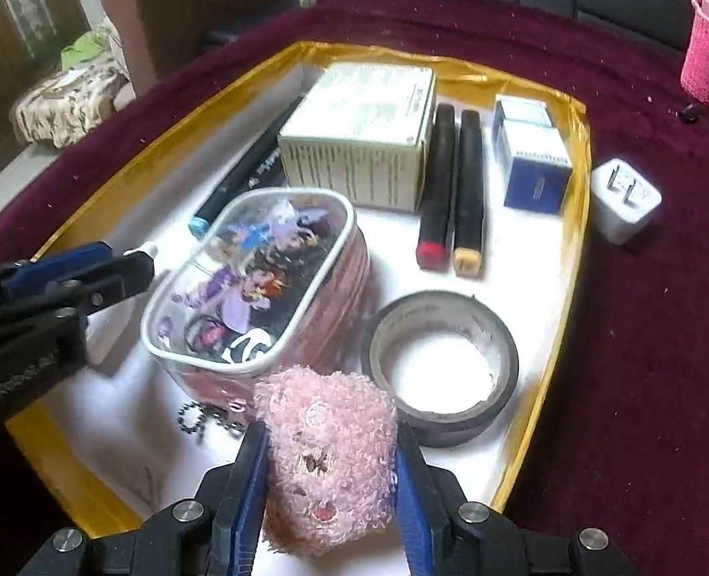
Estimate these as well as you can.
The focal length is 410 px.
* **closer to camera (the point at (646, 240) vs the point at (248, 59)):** The point at (646, 240)
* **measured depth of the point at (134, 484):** 13 cm
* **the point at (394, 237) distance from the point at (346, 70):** 13 cm
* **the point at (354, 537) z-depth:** 10 cm
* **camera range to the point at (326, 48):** 29 cm
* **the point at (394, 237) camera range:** 21 cm
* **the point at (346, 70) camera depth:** 24 cm
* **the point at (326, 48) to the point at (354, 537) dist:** 32 cm
